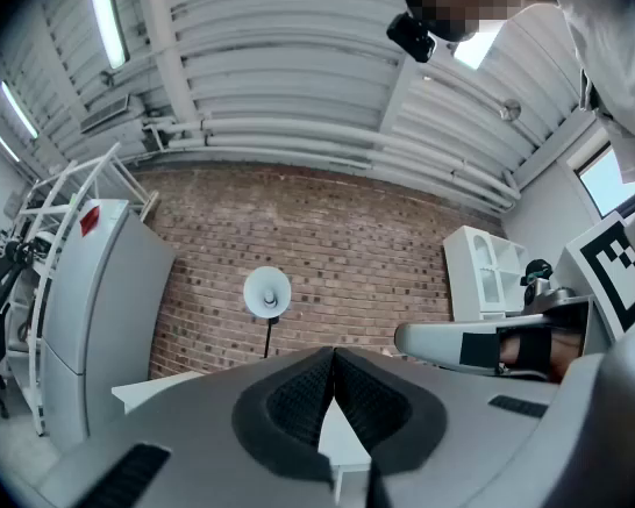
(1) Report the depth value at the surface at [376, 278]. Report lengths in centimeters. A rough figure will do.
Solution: 119
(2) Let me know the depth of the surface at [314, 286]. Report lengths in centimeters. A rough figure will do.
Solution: 114
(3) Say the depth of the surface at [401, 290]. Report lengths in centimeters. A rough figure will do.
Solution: 117
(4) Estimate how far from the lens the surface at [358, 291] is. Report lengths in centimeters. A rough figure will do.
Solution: 115
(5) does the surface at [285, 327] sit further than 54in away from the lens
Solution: No.
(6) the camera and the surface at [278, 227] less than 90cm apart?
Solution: No.
